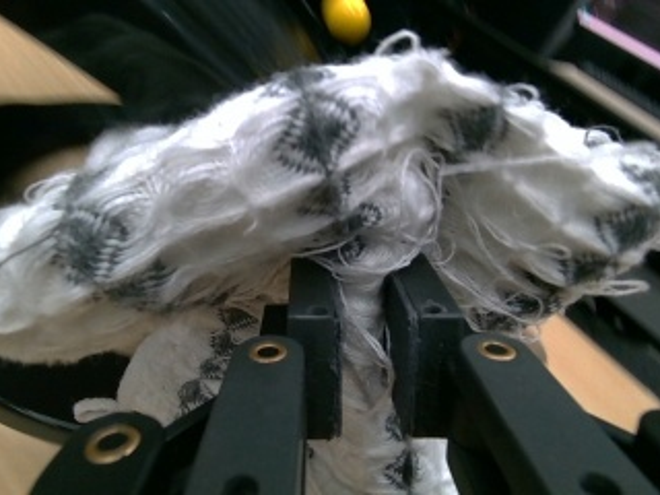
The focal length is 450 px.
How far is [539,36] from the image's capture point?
148.6 cm

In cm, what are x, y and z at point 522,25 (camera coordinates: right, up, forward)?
(64.9, 74.7, 152.2)

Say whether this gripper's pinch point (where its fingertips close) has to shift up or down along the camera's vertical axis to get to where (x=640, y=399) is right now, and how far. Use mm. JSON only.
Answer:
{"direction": "down", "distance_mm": 117}

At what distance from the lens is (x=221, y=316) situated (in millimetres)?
102

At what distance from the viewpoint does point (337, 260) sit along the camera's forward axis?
9.5 cm

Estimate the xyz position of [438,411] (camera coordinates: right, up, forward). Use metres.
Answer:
(0.019, -0.029, 0.079)

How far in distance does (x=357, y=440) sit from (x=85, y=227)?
6.9 centimetres

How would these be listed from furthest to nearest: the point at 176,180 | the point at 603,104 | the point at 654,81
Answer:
the point at 654,81
the point at 603,104
the point at 176,180

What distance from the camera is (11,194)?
24.9 centimetres

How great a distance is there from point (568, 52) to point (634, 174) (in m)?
1.627

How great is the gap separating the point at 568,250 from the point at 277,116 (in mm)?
67

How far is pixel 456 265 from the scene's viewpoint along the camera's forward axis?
110 mm

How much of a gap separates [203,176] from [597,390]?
38.1 cm

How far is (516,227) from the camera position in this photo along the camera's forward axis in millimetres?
99

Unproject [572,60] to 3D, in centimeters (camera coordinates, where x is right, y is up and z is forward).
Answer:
(76.4, 58.9, 143.0)

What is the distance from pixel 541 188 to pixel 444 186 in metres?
0.020

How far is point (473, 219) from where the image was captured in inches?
4.01

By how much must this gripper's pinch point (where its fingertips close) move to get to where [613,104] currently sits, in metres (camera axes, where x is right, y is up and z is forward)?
(0.682, 0.356, 0.989)

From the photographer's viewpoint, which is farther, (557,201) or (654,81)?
(654,81)

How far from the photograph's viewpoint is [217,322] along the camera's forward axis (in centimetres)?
10.2

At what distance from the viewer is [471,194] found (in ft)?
0.327

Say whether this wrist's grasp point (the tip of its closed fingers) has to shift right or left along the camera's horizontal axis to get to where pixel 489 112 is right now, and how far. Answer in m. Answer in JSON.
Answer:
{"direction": "right", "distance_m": 0.027}

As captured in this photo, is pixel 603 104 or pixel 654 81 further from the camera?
pixel 654 81

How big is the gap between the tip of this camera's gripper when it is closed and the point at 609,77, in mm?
1516

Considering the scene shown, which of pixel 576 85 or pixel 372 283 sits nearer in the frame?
pixel 372 283

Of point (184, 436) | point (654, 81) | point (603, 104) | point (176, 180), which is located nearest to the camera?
point (184, 436)

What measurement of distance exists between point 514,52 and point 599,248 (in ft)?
4.051
